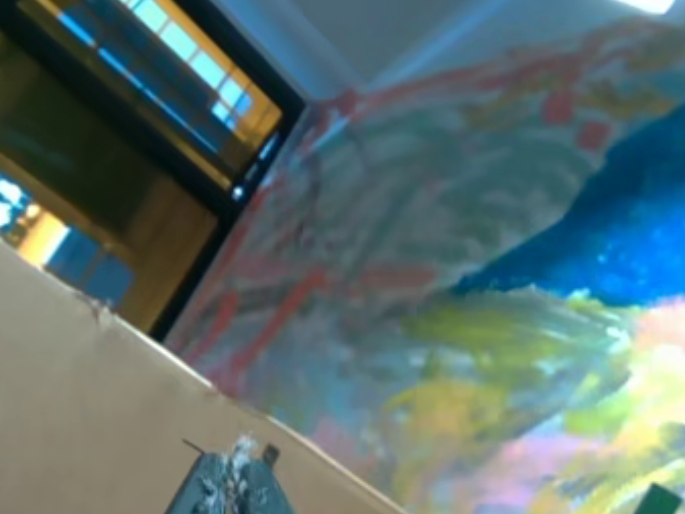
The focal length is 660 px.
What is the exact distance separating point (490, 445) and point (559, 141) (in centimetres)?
79.2

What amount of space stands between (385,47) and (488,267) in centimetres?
121.2

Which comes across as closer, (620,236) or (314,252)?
(620,236)

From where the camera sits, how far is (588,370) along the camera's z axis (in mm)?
1298

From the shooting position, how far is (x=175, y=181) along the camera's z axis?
2567 mm

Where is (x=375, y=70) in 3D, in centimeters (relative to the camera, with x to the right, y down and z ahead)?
(11.5, -72.2, 259.3)

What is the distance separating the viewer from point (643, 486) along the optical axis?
111.9 centimetres

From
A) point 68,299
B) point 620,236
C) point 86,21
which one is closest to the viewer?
point 68,299

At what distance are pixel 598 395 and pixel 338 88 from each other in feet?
5.757

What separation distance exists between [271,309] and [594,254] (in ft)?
3.229

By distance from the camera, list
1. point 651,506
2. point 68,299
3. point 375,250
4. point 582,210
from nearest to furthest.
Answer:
point 68,299 → point 651,506 → point 582,210 → point 375,250

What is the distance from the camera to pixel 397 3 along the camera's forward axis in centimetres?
235.7

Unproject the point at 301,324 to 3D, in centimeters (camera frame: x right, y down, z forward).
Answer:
(-12.5, 19.5, 193.2)

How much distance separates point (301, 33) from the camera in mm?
2483

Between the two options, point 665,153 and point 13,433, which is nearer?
point 13,433

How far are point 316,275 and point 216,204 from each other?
2.588 feet

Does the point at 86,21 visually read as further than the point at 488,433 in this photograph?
Yes

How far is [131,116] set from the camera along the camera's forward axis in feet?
7.910

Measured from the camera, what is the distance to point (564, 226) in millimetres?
1542

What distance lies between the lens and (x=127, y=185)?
244.0 centimetres

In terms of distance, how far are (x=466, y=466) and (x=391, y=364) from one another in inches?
13.55

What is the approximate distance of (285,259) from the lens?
7.227 ft

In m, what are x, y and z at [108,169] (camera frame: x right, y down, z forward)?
(-0.883, -0.331, 2.391)
